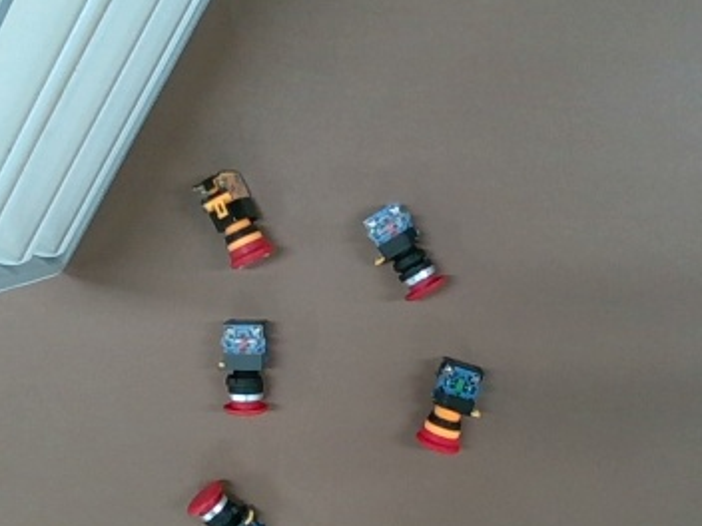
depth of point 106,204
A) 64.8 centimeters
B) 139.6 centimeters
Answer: A) 64.8 centimeters
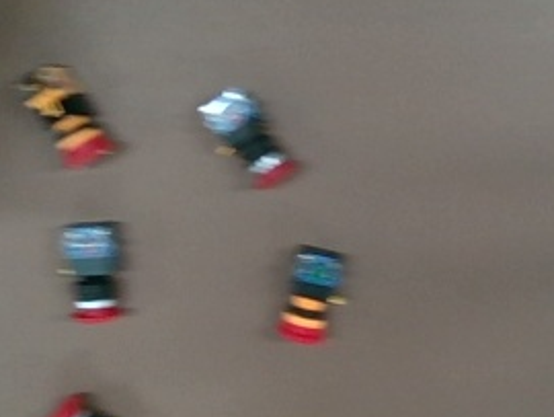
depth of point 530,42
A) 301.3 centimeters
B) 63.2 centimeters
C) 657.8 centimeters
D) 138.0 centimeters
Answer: B) 63.2 centimeters
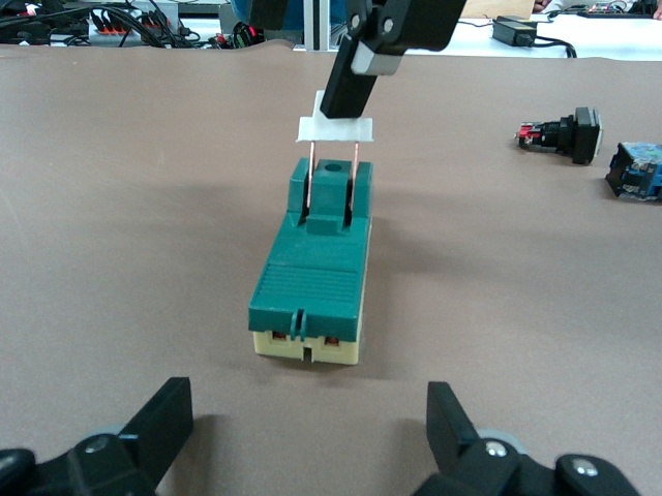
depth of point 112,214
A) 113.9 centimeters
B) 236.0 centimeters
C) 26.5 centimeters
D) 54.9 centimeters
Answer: C) 26.5 centimeters
